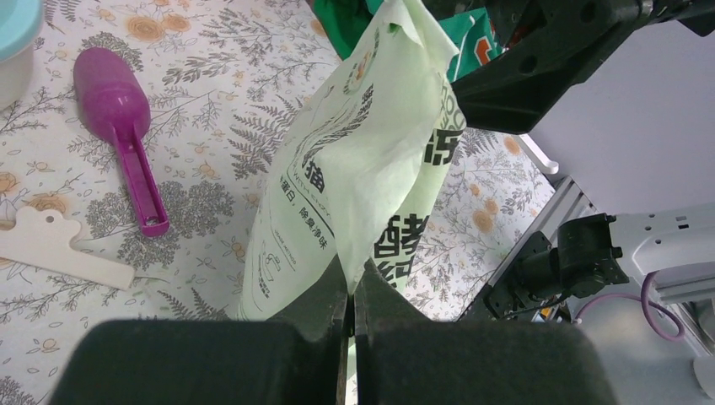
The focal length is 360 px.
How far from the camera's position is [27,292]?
0.285 metres

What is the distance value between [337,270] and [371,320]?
0.036m

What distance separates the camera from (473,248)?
21.05 inches

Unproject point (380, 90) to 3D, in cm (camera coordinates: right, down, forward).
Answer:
(0.9, -4.7, 14.8)

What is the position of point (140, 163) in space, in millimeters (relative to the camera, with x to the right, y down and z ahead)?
(-217, -43, 356)

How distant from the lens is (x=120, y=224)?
1.100ft

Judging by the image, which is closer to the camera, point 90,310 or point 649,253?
point 90,310

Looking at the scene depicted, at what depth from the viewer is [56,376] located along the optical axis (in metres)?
0.273

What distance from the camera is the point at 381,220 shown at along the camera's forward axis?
0.344 feet

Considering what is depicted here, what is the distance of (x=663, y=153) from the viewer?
63.3 centimetres

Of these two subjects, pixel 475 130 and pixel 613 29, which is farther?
pixel 475 130

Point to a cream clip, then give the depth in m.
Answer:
(59, 249), 0.295 m

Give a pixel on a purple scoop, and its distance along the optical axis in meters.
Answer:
(117, 117), 0.341 meters

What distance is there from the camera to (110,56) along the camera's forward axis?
38.1 cm

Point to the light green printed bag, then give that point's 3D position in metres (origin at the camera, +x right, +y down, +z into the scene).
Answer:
(355,168), at (-0.001, -0.012, 0.119)

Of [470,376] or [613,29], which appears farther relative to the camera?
[613,29]

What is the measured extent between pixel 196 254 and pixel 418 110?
303mm

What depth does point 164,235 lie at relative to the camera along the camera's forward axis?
0.349 meters

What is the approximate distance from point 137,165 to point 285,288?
10.88 inches

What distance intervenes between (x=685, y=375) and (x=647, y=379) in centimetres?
11.8
